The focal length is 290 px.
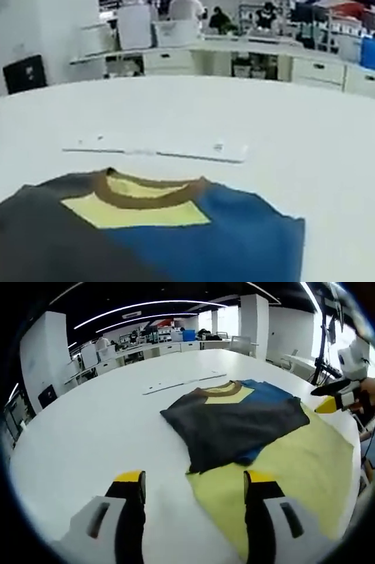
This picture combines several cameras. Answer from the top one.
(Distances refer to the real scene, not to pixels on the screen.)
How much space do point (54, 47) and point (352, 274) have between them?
2.859 metres

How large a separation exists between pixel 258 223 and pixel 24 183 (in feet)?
1.049

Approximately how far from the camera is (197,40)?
8.083 ft

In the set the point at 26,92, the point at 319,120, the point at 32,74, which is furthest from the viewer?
the point at 32,74

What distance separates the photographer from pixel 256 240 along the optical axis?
23.1 cm

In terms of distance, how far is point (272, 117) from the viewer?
53.5cm

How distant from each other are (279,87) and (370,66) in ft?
5.690

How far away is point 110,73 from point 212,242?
10.201 feet

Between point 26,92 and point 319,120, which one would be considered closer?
point 319,120

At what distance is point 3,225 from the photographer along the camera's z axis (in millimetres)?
252

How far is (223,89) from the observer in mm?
729

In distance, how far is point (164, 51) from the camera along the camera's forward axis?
7.364 ft

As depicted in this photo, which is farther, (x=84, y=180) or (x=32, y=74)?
(x=32, y=74)

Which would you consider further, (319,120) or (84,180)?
(319,120)

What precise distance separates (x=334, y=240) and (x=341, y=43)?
8.539 ft

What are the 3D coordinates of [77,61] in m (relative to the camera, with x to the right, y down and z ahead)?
(-0.993, -0.808, 2.541)

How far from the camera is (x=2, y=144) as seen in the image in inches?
21.11

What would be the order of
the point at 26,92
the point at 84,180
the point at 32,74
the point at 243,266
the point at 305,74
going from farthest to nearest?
the point at 32,74 → the point at 305,74 → the point at 26,92 → the point at 84,180 → the point at 243,266

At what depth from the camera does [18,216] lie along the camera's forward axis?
26.3cm

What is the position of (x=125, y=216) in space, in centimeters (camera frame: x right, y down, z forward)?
(-6.1, 7.3, 27.3)

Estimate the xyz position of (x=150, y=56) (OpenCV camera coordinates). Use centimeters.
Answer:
(-28.4, -69.5, 228.1)

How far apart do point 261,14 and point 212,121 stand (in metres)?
5.369

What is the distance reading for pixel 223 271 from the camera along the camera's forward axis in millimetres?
198
